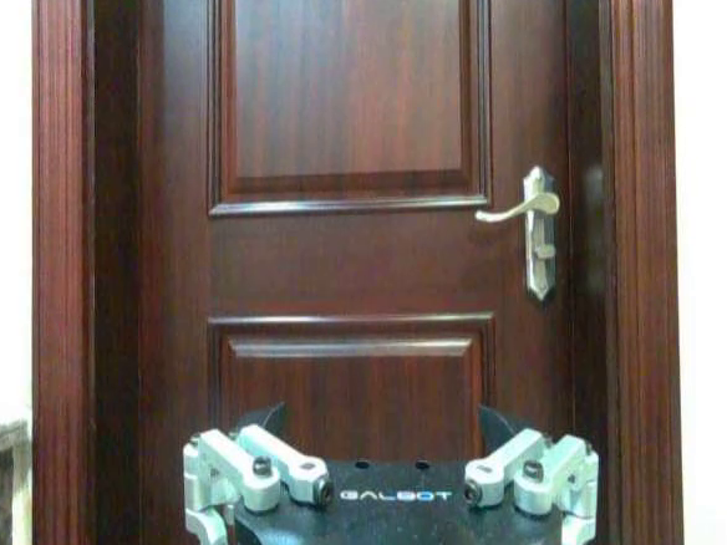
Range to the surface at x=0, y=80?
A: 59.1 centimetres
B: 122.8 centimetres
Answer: A
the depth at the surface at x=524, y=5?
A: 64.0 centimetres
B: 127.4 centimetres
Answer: A
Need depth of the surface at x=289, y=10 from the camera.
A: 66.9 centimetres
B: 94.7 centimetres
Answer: A
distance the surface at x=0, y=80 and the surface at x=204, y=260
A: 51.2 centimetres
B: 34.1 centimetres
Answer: B
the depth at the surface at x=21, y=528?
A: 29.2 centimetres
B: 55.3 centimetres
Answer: B
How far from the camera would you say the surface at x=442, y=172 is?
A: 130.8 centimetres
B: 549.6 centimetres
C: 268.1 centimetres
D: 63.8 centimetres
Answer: D
